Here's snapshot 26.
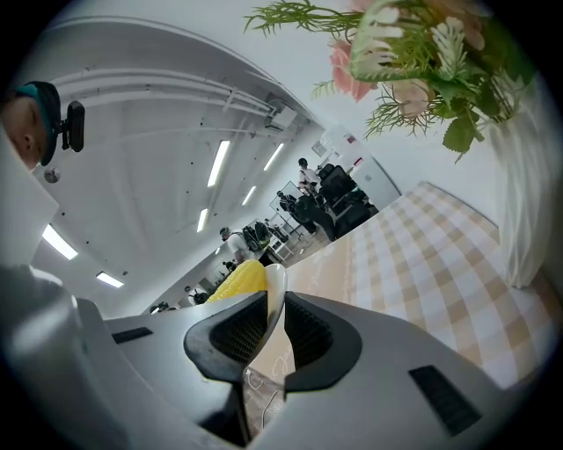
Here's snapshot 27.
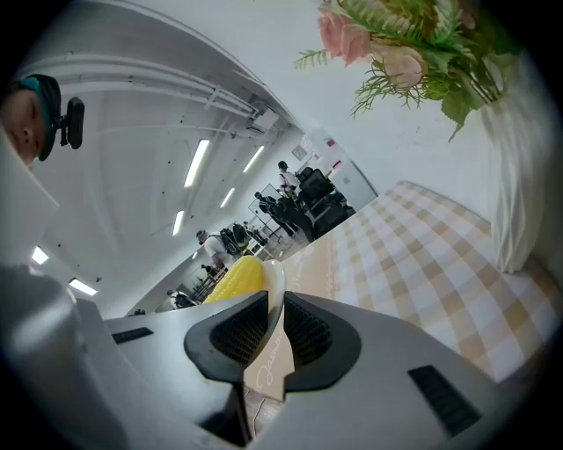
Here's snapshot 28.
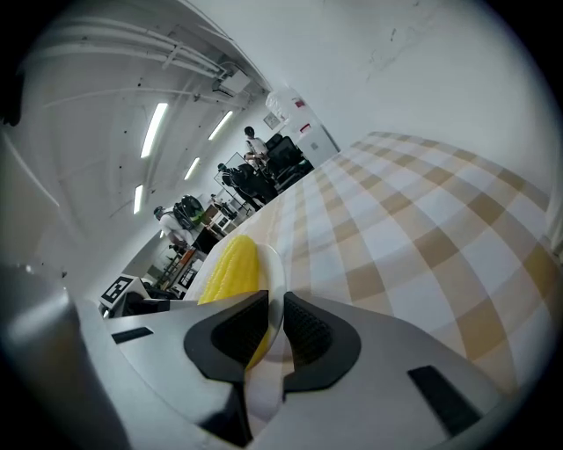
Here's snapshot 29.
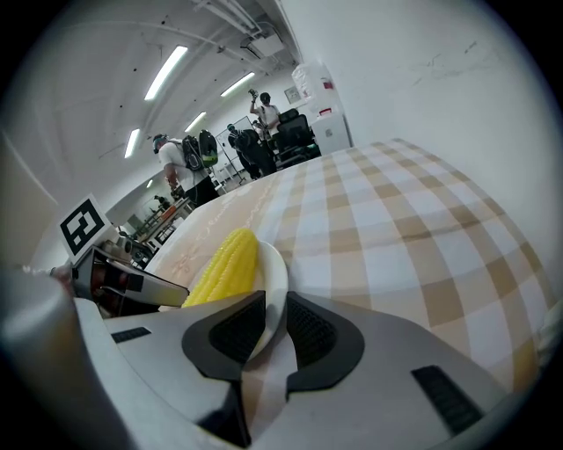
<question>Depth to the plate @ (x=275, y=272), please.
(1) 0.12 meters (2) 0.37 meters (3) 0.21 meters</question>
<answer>1</answer>
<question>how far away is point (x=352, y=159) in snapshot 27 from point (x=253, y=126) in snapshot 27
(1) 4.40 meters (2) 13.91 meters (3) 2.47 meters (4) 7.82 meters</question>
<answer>3</answer>
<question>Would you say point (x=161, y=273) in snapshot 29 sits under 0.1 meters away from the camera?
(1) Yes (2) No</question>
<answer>2</answer>
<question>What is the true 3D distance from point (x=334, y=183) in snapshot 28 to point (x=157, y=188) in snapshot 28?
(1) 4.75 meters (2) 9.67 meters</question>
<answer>1</answer>
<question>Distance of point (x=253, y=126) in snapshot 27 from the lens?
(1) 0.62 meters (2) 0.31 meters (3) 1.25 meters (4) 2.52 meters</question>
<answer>4</answer>
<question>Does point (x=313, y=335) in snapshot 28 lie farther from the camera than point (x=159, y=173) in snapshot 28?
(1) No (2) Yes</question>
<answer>1</answer>
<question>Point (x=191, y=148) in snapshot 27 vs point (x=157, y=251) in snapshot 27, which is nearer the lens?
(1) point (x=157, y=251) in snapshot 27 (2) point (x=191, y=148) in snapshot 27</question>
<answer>2</answer>
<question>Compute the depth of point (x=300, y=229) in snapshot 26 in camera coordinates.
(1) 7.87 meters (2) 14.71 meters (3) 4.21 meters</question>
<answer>3</answer>
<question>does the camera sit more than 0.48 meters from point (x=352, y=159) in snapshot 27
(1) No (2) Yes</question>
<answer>2</answer>
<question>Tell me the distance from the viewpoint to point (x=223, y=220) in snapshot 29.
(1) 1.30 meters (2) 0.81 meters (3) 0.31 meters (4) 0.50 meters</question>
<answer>3</answer>
